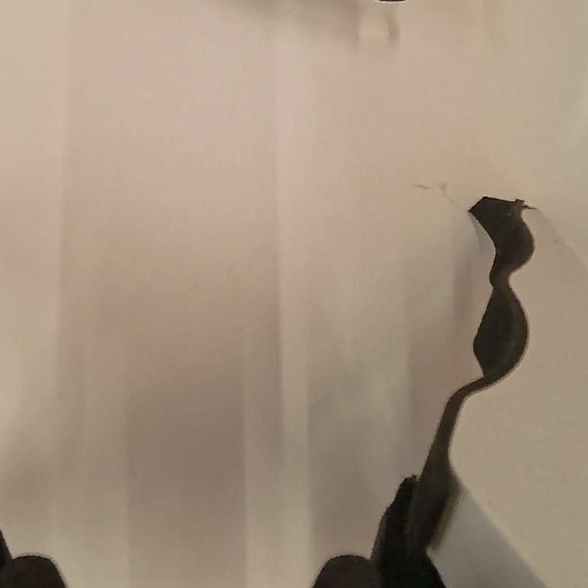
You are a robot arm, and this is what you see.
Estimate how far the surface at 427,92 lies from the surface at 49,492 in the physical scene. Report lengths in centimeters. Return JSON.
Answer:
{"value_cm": 12.8}
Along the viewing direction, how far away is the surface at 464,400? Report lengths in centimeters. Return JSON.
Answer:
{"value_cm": 8.4}
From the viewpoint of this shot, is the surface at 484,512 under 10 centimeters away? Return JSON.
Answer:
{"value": true}
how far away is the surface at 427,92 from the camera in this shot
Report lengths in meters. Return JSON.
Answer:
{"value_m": 0.153}
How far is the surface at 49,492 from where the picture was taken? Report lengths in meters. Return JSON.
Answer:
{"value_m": 0.132}
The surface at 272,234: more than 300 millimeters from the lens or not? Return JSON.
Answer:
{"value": false}
